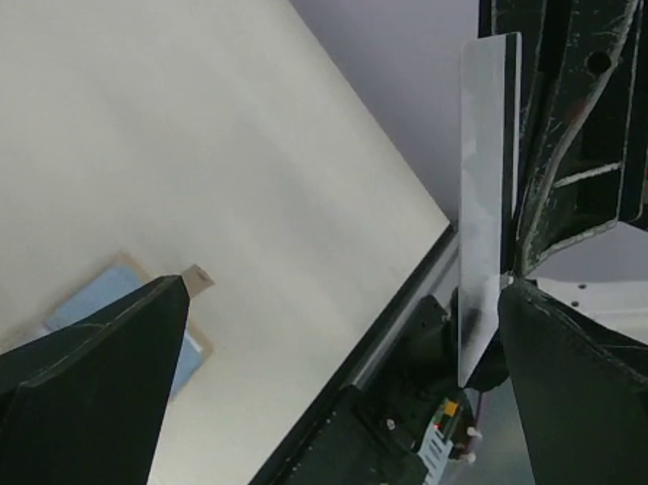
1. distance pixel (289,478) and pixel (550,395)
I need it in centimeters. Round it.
roughly 37 centimeters
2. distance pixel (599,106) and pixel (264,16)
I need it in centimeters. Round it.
roughly 57 centimeters
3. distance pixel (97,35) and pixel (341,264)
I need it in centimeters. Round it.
roughly 32 centimeters
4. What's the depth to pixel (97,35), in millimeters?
About 509 millimeters.
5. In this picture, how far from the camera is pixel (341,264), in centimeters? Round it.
Pixel (341,264) sits about 59 centimeters away.
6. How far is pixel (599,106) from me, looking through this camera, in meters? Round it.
It's 0.21 meters away.
